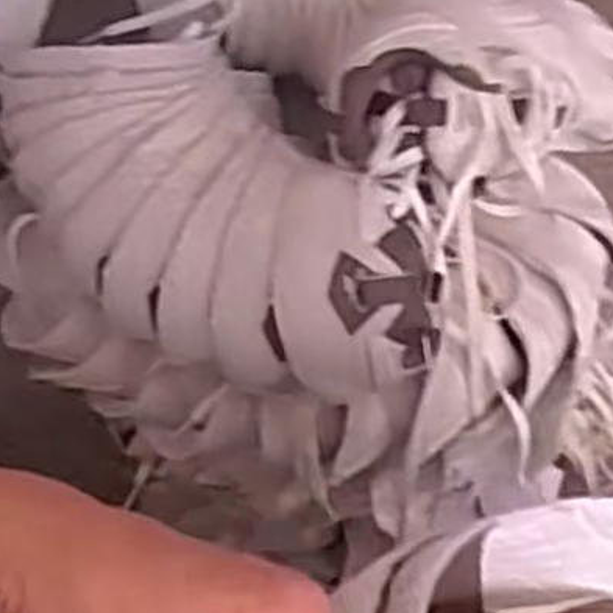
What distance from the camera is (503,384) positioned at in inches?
27.17

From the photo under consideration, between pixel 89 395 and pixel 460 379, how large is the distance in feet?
0.85

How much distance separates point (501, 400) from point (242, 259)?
192 mm

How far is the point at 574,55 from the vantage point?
26.05 inches

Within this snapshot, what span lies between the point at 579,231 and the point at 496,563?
0.31 m

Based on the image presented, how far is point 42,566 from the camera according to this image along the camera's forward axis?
32.0 centimetres

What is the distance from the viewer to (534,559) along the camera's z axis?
1.495 ft

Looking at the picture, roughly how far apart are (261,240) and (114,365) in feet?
0.57

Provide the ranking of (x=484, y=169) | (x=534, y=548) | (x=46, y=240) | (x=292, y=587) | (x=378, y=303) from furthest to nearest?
(x=46, y=240) > (x=484, y=169) > (x=378, y=303) > (x=534, y=548) > (x=292, y=587)

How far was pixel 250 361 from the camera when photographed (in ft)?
2.07

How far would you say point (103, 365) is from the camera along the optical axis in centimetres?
74.9

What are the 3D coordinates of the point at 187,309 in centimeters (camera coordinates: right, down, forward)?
(-6.4, 0.2, 63.6)

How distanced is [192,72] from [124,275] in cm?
13.1

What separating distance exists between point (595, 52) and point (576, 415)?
333 millimetres

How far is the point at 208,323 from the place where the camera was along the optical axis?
626 mm

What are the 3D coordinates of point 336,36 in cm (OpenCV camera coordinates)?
(1.8, -16.5, 70.8)

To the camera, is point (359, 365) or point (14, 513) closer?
point (14, 513)

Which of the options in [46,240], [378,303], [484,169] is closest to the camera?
[378,303]

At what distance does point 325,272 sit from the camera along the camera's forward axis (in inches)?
23.42

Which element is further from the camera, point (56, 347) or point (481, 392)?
point (56, 347)

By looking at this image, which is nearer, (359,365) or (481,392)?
(359,365)

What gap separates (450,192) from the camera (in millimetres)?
650

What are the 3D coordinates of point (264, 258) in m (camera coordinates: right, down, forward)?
(-0.022, -0.026, 0.610)
